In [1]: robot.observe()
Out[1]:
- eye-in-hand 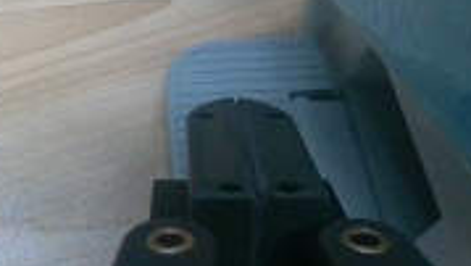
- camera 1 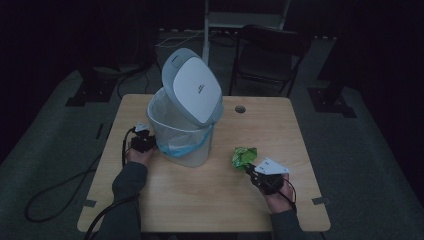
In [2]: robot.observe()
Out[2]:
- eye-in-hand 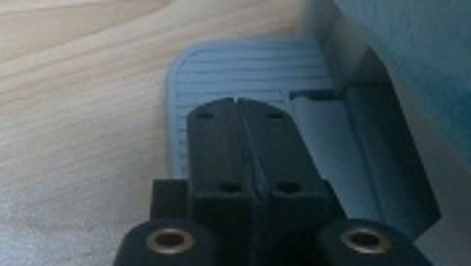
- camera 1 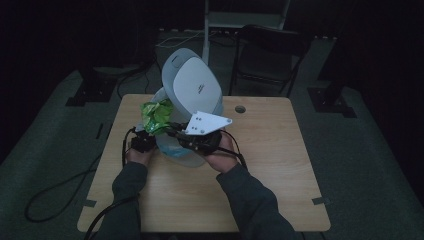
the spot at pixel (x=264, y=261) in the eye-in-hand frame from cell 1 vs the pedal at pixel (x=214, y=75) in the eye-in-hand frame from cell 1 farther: The pedal at pixel (x=214, y=75) in the eye-in-hand frame from cell 1
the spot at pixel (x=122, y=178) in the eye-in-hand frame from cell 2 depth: 12.3 cm
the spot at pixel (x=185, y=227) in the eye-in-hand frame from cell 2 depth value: 7.4 cm
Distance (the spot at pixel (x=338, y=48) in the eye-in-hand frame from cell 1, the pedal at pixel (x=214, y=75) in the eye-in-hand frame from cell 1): 3.0 cm
